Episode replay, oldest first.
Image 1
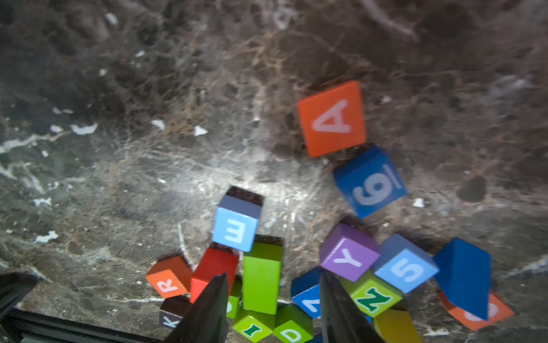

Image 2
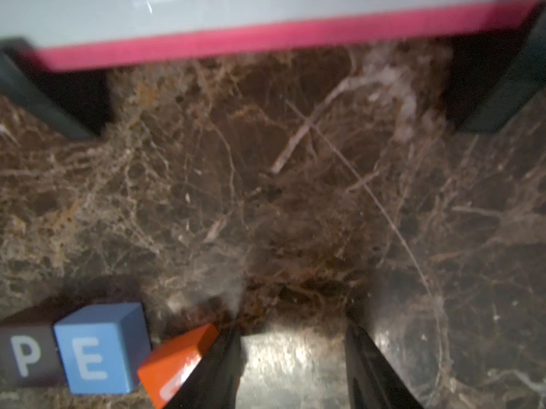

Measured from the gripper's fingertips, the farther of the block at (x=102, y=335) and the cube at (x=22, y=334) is the cube.
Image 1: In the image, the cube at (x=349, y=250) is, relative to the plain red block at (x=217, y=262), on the right.
